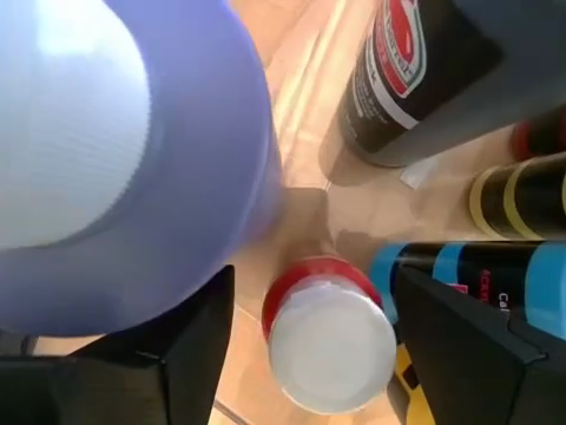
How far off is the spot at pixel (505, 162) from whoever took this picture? about 178 millimetres
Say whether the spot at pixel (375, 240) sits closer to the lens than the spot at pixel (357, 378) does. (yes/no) no
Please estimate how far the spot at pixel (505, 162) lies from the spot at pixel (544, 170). about 49 millimetres
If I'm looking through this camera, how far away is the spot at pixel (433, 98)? about 88 millimetres
